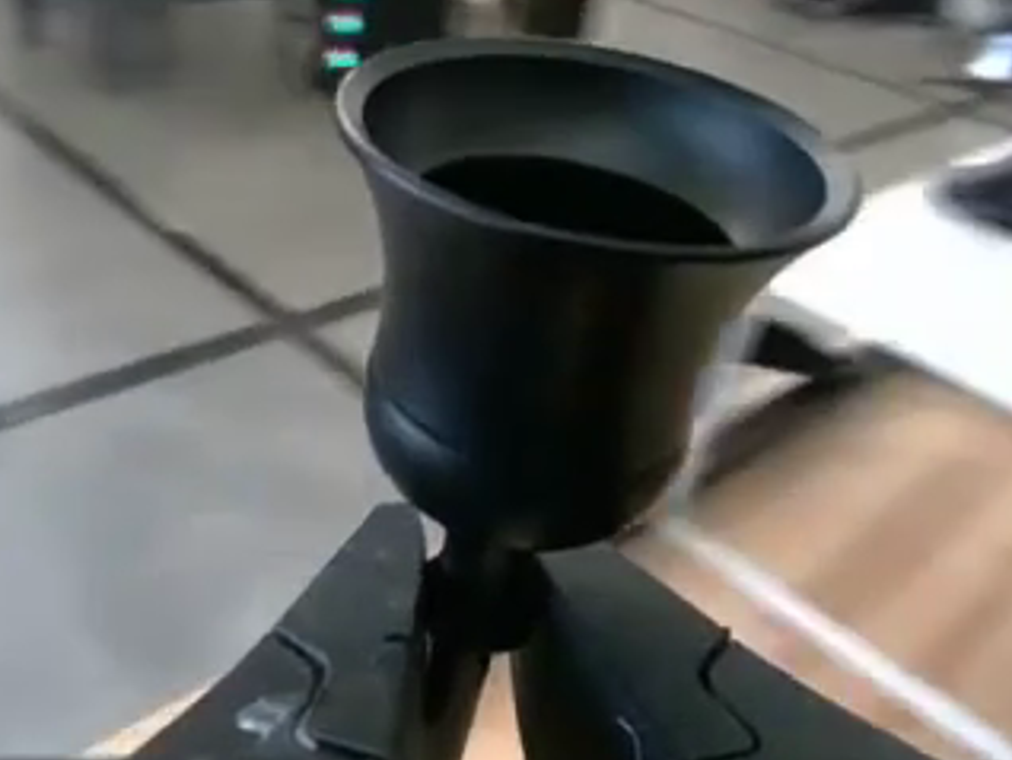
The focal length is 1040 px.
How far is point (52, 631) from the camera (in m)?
1.552
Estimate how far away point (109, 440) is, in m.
1.969
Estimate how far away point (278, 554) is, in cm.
177.5
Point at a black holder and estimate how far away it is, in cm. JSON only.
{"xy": [587, 290], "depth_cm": 7.2}
